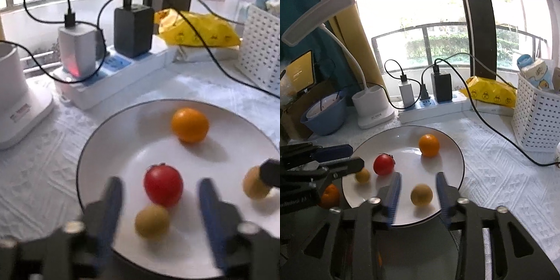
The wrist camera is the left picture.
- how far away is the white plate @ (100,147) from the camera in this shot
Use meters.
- It's 0.191m away.
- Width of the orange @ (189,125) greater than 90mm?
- No
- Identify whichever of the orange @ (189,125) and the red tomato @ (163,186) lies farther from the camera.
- It's the orange.
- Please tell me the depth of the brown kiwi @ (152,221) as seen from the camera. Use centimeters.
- It's 14.2cm away.
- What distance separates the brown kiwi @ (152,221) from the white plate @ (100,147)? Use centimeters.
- That's roughly 8.0cm.
